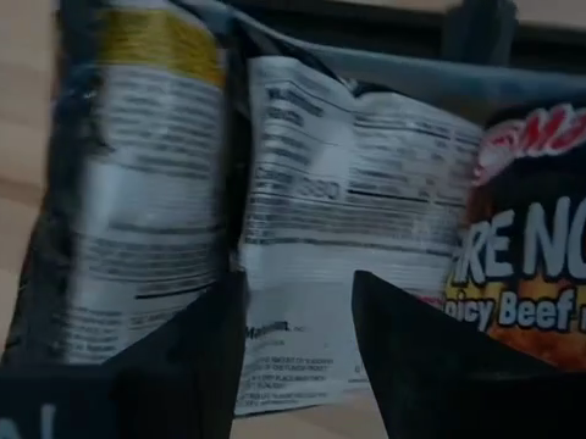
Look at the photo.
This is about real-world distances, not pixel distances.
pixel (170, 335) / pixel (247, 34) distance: 7.9 centimeters.
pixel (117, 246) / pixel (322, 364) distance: 7.0 centimeters.
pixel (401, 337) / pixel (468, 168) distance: 9.0 centimeters.
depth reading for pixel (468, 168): 14.5 centimeters.
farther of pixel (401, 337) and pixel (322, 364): Pixel (322, 364).
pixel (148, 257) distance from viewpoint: 9.2 centimeters.
